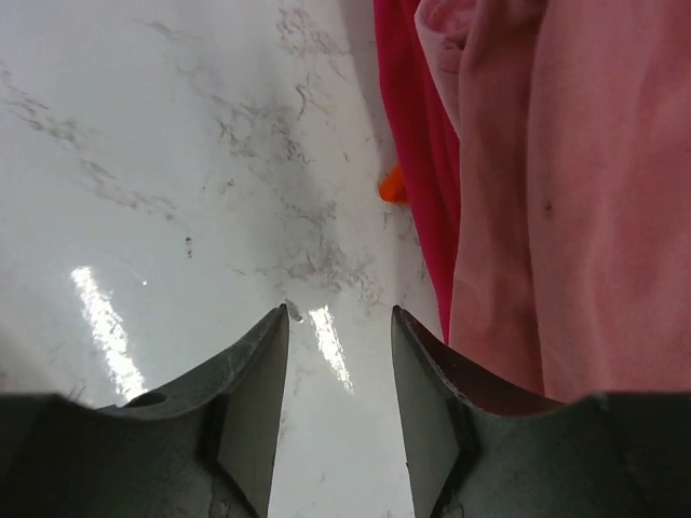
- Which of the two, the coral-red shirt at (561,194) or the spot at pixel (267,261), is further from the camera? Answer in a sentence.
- Of the pair the coral-red shirt at (561,194) and the spot at pixel (267,261), the one farther out is the spot at pixel (267,261).
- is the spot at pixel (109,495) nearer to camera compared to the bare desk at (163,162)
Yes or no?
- Yes.
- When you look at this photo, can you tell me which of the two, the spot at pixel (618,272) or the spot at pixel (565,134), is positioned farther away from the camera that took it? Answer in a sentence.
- For the spot at pixel (618,272) versus the spot at pixel (565,134), the deeper object is the spot at pixel (618,272).
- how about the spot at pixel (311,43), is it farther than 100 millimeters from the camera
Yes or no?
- Yes.
